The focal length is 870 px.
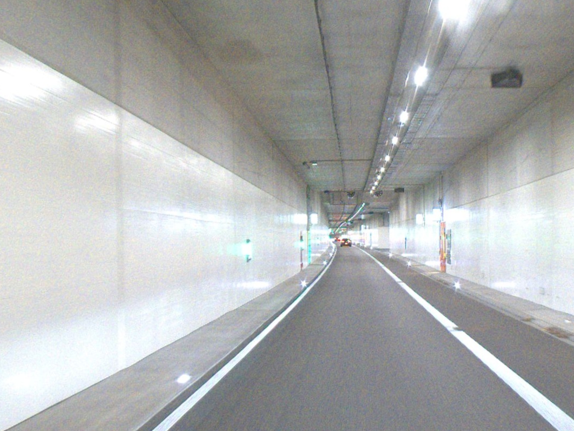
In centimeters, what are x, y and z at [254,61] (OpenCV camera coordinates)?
(-63, -290, 1751)

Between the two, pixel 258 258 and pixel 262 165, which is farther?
pixel 262 165

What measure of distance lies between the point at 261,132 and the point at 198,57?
35.4 ft

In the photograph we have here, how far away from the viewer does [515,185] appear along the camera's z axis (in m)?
25.0

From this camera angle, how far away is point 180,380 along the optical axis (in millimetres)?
9680

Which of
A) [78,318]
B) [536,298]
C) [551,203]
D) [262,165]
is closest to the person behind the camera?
[78,318]

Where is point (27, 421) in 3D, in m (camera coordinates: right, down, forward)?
(-2.16, 1.64, 7.50)

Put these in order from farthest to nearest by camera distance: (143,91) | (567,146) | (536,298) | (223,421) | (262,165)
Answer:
(262,165) → (536,298) → (567,146) → (143,91) → (223,421)

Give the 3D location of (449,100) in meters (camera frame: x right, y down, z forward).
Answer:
(4.23, -2.87, 22.56)

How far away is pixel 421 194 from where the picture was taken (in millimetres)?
58255

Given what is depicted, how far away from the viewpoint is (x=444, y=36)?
1544cm

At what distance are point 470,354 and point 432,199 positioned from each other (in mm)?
38954

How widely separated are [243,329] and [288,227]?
2178cm

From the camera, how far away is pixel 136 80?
11.6m

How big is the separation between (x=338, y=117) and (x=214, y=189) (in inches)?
349

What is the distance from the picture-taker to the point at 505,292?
25.0m

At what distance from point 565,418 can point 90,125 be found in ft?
18.4

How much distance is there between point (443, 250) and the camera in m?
43.9

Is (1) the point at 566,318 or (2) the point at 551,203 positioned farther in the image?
(2) the point at 551,203

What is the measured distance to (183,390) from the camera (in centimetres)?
900

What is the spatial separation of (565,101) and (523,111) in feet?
15.4

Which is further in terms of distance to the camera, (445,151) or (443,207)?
(443,207)

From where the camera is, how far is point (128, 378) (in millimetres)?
9927
